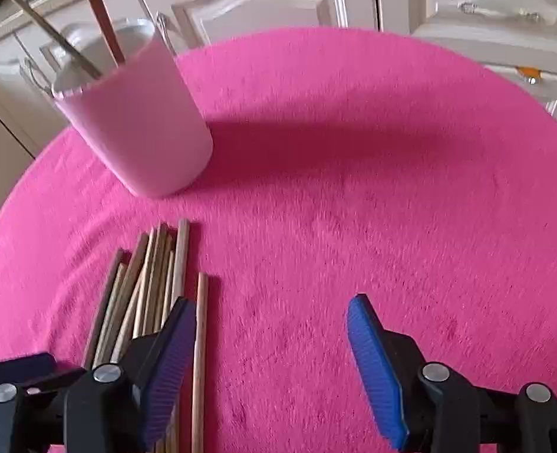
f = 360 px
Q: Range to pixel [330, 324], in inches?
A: 7 in
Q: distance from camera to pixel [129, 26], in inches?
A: 8 in
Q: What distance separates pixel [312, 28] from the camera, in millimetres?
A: 342 mm
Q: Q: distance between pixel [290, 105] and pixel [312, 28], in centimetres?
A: 13 cm
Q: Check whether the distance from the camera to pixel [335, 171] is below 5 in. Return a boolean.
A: False
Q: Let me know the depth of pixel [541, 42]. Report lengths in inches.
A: 17 in
